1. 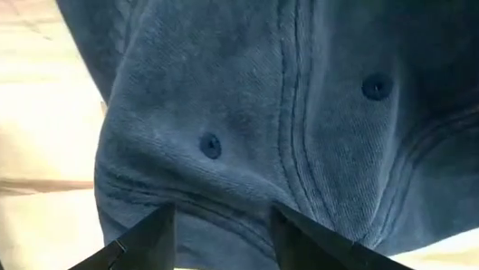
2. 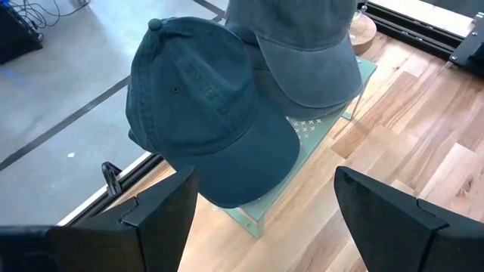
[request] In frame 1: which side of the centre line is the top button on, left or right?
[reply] Right.
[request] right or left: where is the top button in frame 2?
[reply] Left.
